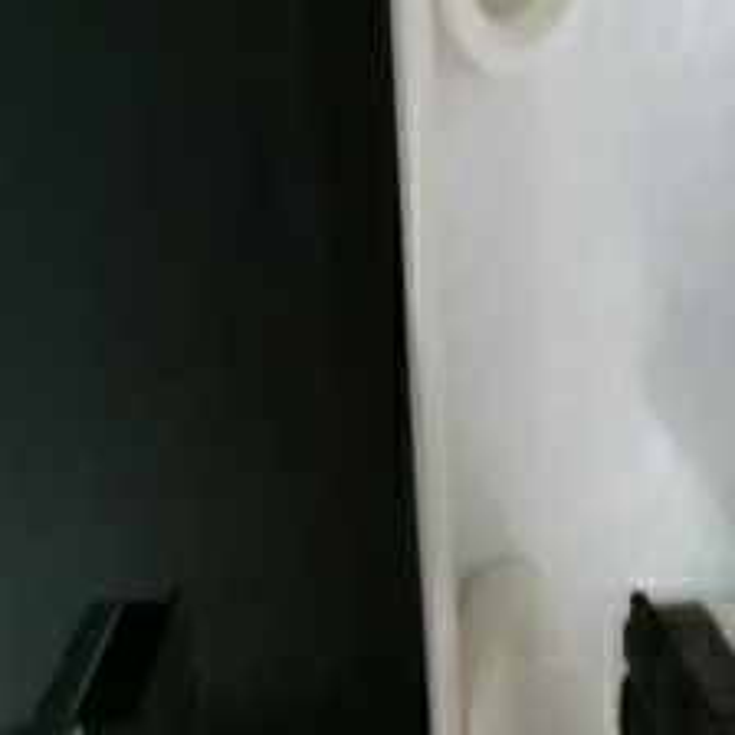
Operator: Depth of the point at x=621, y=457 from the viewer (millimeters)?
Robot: 155 mm.
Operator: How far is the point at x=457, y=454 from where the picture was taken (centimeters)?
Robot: 15.4 cm.
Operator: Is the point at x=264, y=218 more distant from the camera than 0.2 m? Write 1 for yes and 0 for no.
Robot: 0
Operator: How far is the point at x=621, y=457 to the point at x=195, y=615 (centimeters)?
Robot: 13.5 cm.
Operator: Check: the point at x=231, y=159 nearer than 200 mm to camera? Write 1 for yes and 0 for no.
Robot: 1
